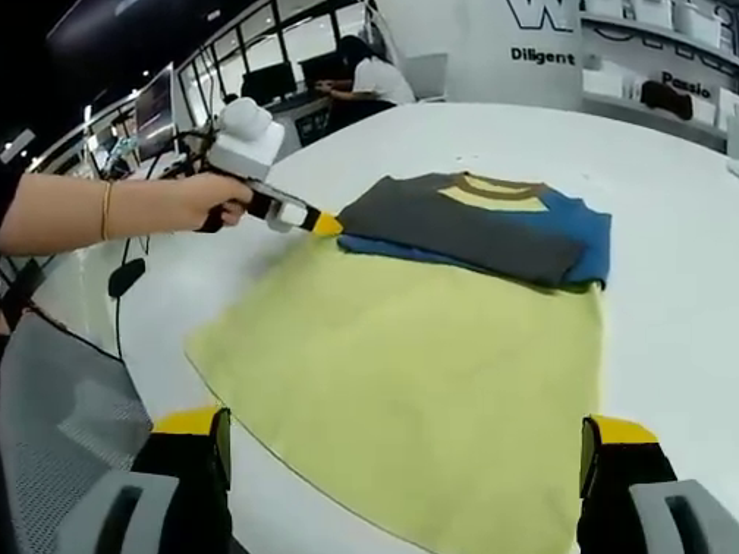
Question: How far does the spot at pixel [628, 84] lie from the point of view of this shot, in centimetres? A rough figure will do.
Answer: About 110 cm.

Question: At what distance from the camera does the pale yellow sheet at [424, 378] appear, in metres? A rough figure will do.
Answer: About 0.21 m.

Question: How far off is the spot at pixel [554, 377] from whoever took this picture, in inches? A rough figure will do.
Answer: About 7 in.

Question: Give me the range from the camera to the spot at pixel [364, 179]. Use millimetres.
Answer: About 529 mm.

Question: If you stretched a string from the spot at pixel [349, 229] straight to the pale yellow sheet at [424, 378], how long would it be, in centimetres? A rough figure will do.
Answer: About 22 cm.

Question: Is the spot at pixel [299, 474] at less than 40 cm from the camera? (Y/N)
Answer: Y.

